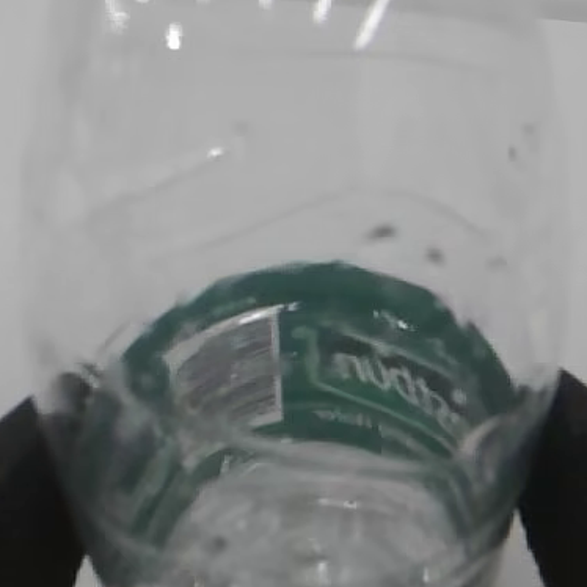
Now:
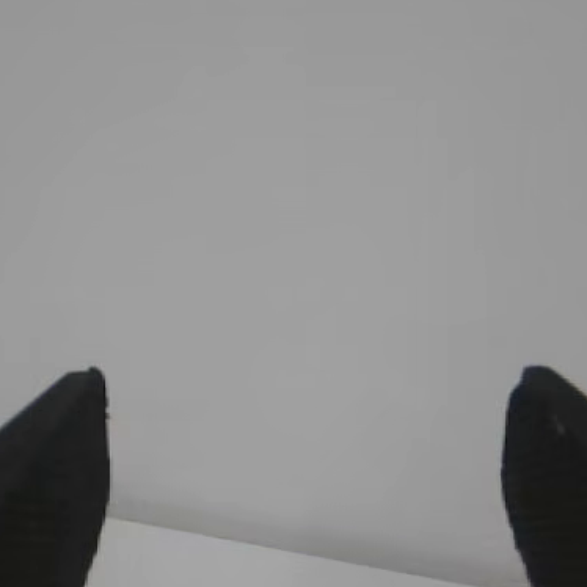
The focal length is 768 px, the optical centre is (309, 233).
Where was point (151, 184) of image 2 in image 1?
out of view
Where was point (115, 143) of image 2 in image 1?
out of view
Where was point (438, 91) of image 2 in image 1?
out of view
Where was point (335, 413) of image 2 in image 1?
out of view
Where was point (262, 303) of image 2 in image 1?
out of view
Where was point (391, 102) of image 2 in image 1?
out of view
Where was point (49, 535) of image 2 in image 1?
on the gripper
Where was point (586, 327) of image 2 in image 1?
out of view
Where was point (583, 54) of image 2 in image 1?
out of view
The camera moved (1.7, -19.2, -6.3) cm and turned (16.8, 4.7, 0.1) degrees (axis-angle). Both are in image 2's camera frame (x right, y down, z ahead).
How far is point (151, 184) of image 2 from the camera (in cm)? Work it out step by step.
Same point in image 1: out of view, so can't triangulate
Depth ≈ 42.6 cm
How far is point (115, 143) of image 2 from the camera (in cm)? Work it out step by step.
Same point in image 1: out of view, so can't triangulate
Depth ≈ 42.1 cm
